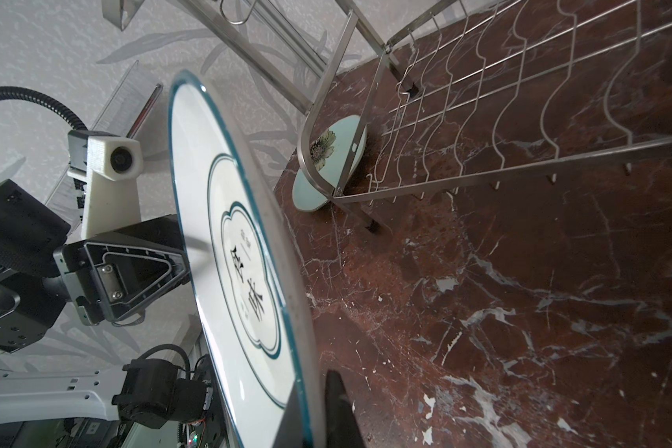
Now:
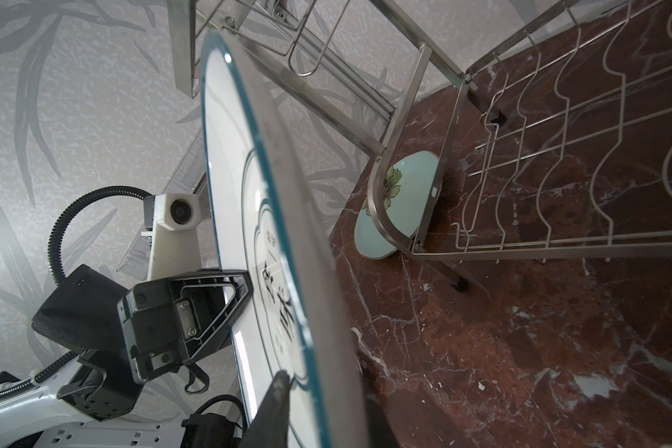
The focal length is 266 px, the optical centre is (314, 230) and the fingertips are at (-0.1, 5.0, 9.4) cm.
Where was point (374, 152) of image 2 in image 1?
[303, 108]
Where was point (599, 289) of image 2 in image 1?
[458, 220]
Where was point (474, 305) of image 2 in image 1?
[381, 241]
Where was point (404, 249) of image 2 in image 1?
[329, 195]
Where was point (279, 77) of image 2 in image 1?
[212, 23]
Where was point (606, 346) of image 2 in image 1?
[456, 257]
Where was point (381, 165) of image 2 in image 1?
[309, 119]
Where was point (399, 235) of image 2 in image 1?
[326, 183]
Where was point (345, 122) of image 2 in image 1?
[283, 82]
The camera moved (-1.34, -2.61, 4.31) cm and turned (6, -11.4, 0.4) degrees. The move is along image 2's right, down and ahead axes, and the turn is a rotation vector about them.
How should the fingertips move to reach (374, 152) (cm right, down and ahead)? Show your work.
Same point in image 1: (303, 108)
Lens distortion: small
Corrected for the turn = (303, 108) rotated by (-6, 11.4, -0.4) degrees = (355, 139)
Shift in x = 355 - 374 = -19 px
Pixels from centre = 355 - 314 = 41 px
Depth = (focal length * move right - pixels from centre * move ahead) / shift = (266 * (-1.34) - 41 * 4.31) / (-19) = (-356.44 - 176.71) / (-19) = -533.15 / (-19) = 28.1 cm
Right of the camera ≈ 6.3 cm
Down from the camera ≈ -7.7 cm
From the fingertips = (right, down, depth) - fingertips = (6.3, -7.7, 28.1) - (-0.1, 5.0, 9.4) = (6.4, -12.7, 18.7) cm
Would closing now pinch that exact spot? no
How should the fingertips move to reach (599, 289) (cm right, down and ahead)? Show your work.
Same point in image 1: (458, 220)
Lens distortion: small
Corrected for the turn = (458, 220) rotated by (-6, 11.4, -0.4) degrees = (536, 247)
Shift in x = 536 - 599 = -63 px
Pixels from centre = 536 - 314 = 222 px
Depth = (focal length * move right - pixels from centre * move ahead) / shift = (266 * (-1.34) - 222 * 4.31) / (-63) = (-356.44 - 956.82) / (-63) = -1313.26 / (-63) = 20.8 cm
Right of the camera ≈ 22.4 cm
Down from the camera ≈ 4.3 cm
From the fingertips = (right, down, depth) - fingertips = (22.4, 4.3, 20.8) - (-0.1, 5.0, 9.4) = (22.5, -0.7, 11.4) cm
Would closing now pinch that exact spot? no
